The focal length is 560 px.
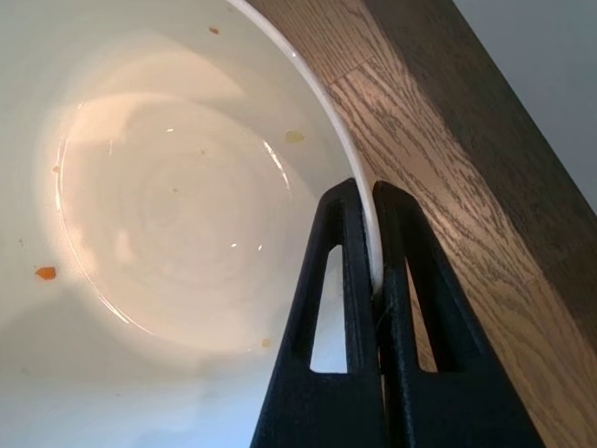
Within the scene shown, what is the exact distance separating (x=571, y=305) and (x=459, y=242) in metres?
0.146

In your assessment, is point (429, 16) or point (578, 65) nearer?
point (578, 65)

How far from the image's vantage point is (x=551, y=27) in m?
0.403

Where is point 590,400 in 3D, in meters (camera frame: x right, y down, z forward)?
(0.333, 0.202, 0.625)

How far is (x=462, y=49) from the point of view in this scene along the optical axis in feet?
2.082

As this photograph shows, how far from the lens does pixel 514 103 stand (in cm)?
62.9

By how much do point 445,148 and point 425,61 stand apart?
10.3 cm

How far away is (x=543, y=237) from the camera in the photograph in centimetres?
62.5

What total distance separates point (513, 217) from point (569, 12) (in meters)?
0.295

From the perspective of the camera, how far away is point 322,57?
642 mm

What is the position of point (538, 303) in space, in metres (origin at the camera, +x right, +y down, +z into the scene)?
(0.273, 0.091, 0.626)

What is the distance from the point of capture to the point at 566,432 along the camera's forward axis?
2.055 ft

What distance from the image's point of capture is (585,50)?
0.381 m

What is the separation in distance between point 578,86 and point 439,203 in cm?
23.7

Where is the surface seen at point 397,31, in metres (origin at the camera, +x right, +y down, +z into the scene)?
(0.115, -0.221, 0.639)

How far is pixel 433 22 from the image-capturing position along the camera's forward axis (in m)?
0.637

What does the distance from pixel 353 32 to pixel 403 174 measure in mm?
174

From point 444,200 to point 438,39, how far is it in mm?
185

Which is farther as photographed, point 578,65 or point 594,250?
point 594,250

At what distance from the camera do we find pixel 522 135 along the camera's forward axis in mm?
628

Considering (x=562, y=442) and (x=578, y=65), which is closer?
(x=578, y=65)
